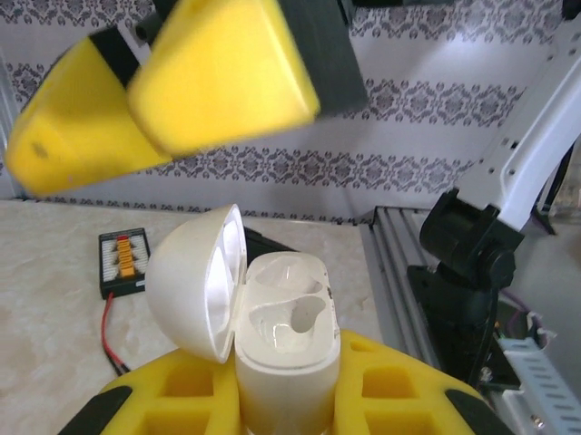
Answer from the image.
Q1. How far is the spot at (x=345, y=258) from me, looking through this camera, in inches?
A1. Depth: 21.3 inches.

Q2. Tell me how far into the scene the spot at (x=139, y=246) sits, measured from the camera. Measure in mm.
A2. 517 millimeters from the camera.

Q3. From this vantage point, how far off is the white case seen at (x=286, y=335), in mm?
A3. 71 millimeters from the camera.

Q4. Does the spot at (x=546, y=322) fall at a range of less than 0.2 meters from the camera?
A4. No.

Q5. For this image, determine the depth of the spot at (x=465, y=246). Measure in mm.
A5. Estimated at 342 millimeters.

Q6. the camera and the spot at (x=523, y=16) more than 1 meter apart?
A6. No.

